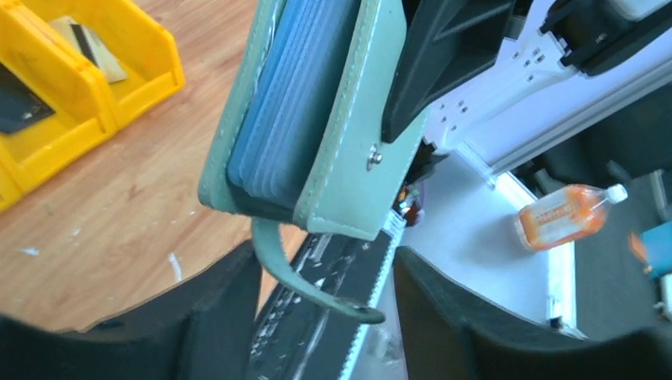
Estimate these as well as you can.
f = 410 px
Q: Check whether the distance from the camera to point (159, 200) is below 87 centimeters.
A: Yep.
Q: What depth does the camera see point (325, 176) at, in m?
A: 0.099 meters.
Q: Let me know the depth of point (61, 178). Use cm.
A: 42.9 centimeters.
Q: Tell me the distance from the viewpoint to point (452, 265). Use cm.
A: 73.4 centimeters.
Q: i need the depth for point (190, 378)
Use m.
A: 0.075 meters.
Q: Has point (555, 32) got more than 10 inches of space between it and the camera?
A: Yep.
